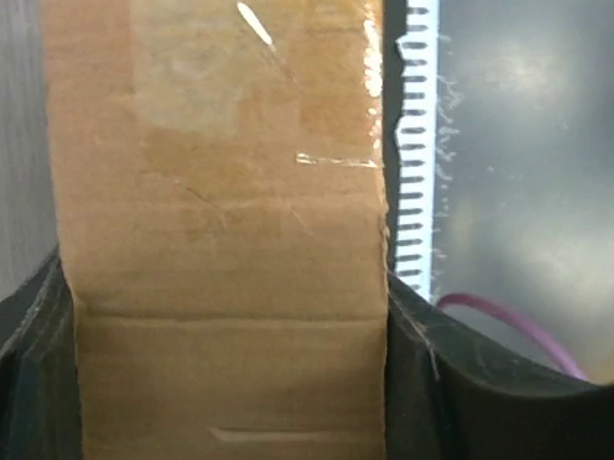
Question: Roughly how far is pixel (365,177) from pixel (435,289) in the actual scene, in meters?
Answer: 0.331 m

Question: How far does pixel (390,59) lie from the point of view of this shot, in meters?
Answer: 0.371 m

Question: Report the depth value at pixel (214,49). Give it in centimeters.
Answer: 9.7 cm

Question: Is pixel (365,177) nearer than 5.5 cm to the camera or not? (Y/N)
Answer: N

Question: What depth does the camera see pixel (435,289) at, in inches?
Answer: 16.5 in

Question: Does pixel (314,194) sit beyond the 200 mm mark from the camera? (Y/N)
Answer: N

